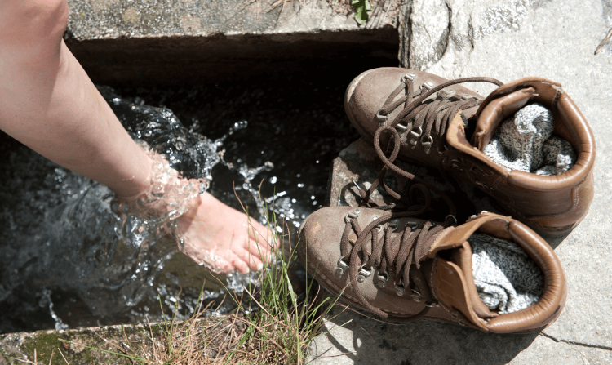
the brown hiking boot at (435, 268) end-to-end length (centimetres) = 28.0
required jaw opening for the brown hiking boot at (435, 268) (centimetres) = 9.7
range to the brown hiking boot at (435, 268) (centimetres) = 54.3
